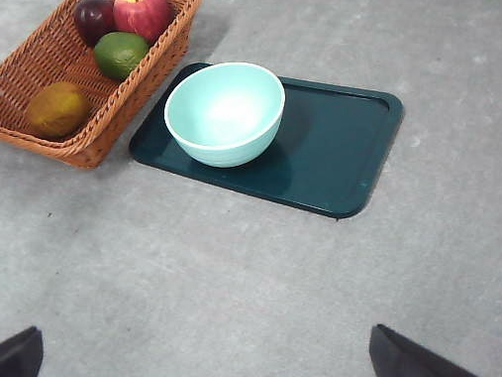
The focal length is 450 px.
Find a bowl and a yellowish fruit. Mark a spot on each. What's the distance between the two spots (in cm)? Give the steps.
Bowl: pixel (224, 111), depth ≈ 49.3 cm
Yellowish fruit: pixel (58, 107), depth ≈ 50.1 cm
Gap across the image ≈ 18.5 cm
Depth gap = 50.1 − 49.3 = 0.8 cm
Straight-line distance = √(gap across the image² + depth gap²) = √(18.5² + 0.8²) = 18.5 cm
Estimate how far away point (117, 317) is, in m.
0.401
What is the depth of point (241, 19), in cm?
60.6
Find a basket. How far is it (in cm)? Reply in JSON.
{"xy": [11, 91], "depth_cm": 55.5}
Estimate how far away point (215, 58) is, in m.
0.575
